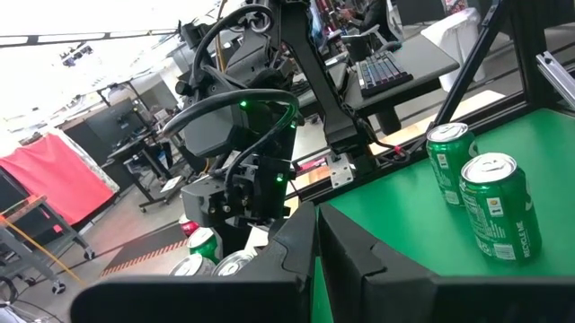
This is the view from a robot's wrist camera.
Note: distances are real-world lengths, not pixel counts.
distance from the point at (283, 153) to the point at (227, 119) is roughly 0.1 meters
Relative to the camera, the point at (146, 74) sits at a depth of 5.0 meters.
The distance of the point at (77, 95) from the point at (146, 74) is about 1.1 meters.
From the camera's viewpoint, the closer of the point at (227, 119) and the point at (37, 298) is the point at (227, 119).
